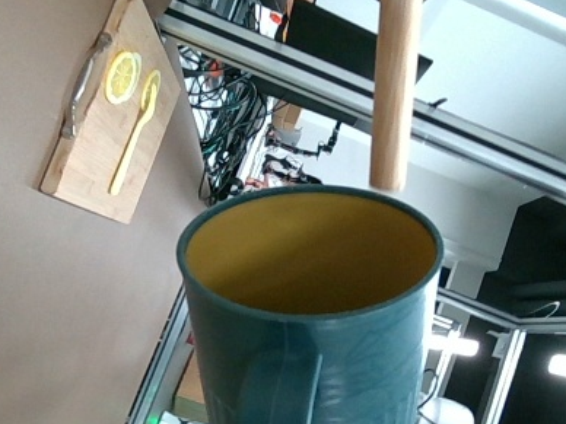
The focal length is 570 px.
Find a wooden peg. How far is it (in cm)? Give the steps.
Position in the image: (398, 51)
Edges: (376, 50), (417, 53)
Size in the image = sqrt((417 - 376)^2 + (53 - 50)^2) = 41 px
Actual size ≈ 1.1 cm
Depth = focal length * actual size / size in the image = 570 * 1.1 / 41 = 15.3 cm
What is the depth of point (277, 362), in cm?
14.9
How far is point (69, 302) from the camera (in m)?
0.83
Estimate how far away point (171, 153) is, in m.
1.09
